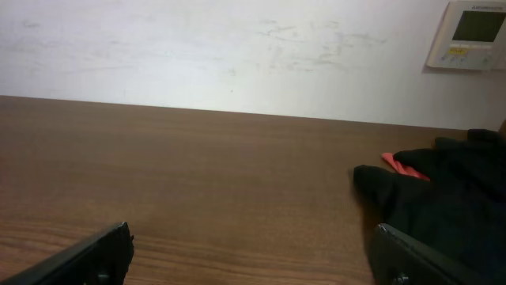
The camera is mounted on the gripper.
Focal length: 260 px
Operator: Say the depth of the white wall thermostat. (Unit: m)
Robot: 0.519 m.
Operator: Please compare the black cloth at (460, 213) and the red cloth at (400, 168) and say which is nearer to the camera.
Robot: The black cloth.
